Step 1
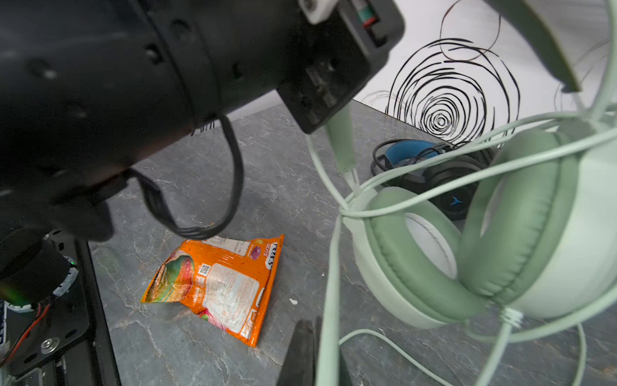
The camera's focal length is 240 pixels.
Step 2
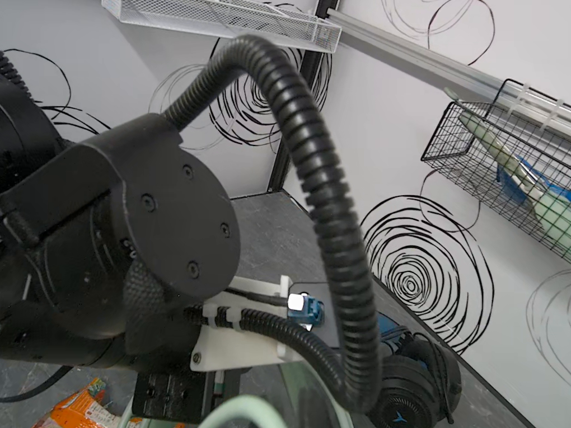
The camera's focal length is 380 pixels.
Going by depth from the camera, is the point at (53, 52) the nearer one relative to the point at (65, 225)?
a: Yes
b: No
b

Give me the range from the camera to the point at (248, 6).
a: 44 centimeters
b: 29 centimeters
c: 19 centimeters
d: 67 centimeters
d

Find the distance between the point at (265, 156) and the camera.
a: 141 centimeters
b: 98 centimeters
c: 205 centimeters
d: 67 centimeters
b

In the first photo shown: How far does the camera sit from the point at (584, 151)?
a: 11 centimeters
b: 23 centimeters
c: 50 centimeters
a

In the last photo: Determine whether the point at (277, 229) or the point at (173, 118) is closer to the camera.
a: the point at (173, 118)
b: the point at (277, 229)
a

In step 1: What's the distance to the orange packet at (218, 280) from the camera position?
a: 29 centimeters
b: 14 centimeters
a

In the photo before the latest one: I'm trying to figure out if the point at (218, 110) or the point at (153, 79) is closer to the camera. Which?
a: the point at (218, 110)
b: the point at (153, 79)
b

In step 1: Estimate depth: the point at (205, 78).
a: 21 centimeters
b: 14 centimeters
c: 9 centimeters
c

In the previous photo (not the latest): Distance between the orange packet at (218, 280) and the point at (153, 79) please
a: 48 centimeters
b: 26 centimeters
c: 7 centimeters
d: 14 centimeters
b

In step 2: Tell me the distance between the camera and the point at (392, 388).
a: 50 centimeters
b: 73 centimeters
a

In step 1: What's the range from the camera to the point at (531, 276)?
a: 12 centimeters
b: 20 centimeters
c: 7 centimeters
a

